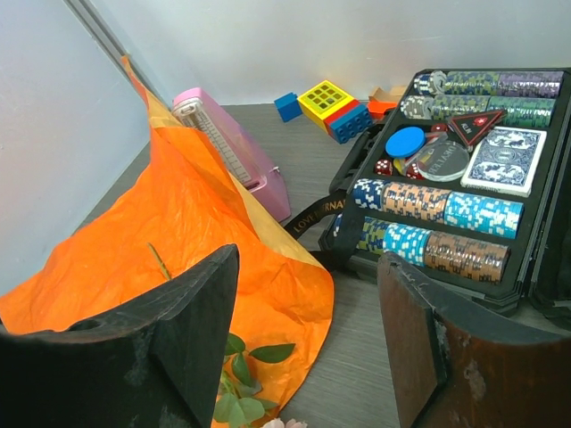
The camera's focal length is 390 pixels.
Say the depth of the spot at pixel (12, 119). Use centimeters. That's 72.6 centimeters.
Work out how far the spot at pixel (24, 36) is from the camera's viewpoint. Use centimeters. 72.4 centimeters.
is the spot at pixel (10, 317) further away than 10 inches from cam Yes.
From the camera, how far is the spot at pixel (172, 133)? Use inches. The spot at pixel (172, 133) sits about 12.1 inches away.
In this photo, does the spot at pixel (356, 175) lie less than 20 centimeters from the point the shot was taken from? No.
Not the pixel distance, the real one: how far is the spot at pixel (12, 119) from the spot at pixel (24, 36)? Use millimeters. Just about 151 millimeters.
